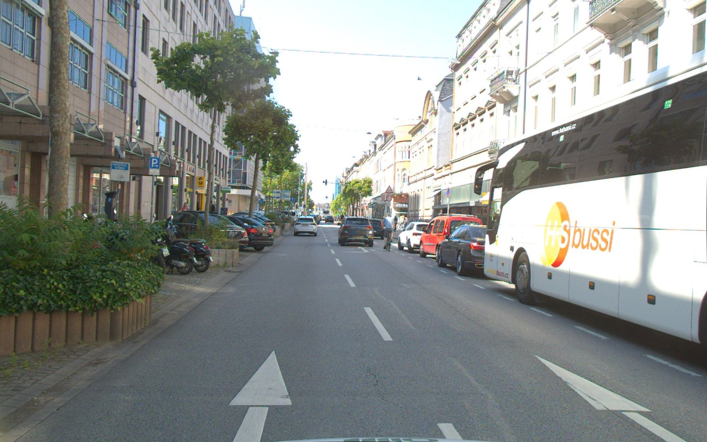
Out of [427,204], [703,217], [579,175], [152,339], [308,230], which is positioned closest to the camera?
[703,217]

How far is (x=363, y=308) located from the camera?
10325mm

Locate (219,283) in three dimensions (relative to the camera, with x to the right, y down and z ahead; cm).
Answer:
(-329, 149, 1396)

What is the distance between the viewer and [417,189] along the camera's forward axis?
70901 mm

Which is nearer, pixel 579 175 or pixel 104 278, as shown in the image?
pixel 104 278

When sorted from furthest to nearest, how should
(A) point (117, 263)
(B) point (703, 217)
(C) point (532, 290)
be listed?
(C) point (532, 290)
(A) point (117, 263)
(B) point (703, 217)

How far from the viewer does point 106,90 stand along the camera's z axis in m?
30.7

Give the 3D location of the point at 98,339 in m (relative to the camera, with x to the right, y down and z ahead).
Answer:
(-3.07, 1.37, 7.01)

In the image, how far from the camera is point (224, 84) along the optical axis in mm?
18528

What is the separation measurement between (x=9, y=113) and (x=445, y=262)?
14.6 meters

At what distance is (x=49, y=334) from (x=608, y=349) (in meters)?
6.72

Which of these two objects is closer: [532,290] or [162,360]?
[162,360]

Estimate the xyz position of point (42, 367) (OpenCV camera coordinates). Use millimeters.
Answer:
(-3184, 1436, 5976)

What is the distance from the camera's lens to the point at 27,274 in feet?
21.0

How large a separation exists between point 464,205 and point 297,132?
17.3 metres

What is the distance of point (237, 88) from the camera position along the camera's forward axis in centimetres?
1774

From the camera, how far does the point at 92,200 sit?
1196 inches

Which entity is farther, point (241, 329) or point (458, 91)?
point (458, 91)

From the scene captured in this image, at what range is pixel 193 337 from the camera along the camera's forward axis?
7608mm

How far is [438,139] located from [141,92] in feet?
104

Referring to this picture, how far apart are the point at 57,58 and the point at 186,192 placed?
45.8 metres

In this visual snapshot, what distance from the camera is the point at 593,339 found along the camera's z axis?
832 cm

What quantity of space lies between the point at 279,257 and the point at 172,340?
1545cm
